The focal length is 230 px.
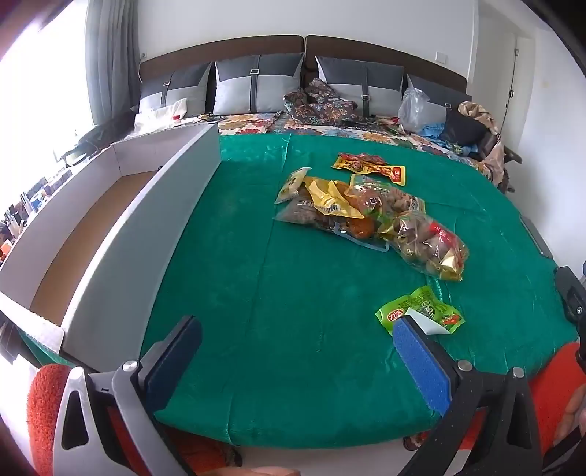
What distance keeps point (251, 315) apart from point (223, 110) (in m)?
1.412

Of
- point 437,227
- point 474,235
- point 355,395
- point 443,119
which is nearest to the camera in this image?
point 355,395

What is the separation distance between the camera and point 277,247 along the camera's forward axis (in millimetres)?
293

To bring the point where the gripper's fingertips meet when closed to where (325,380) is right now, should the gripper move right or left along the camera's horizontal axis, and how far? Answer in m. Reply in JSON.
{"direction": "right", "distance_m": 0.027}

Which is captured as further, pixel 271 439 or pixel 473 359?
pixel 473 359

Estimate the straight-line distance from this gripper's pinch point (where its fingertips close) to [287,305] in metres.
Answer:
0.106

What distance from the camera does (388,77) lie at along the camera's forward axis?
3.417 ft

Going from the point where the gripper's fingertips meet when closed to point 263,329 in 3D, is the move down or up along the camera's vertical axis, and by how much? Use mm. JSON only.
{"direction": "down", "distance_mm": 41}

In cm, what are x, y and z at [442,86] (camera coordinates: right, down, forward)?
(104.1, -117.7, 101.0)

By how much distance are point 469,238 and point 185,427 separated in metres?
0.492

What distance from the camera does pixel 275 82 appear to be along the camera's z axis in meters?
1.070

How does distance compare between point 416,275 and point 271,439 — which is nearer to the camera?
point 271,439

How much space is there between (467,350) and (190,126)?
61.5cm

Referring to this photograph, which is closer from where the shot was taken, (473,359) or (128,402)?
(128,402)

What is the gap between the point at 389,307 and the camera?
22.3 centimetres

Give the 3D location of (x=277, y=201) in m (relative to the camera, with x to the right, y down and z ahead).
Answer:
(-0.029, -0.082, 0.361)

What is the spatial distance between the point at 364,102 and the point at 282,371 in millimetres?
1454

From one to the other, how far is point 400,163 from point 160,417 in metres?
0.686

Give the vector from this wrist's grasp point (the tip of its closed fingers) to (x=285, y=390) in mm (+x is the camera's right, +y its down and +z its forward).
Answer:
(-9, 86, 40)

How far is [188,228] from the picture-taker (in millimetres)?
315

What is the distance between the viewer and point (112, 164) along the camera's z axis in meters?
0.414

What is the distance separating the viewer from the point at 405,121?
3.654 feet

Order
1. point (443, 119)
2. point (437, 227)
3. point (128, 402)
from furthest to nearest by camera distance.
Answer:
point (443, 119)
point (437, 227)
point (128, 402)

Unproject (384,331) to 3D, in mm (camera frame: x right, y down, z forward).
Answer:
(93, 82, 213)

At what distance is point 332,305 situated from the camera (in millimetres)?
235

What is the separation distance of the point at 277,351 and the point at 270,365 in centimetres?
1.6

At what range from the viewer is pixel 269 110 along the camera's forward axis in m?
1.162
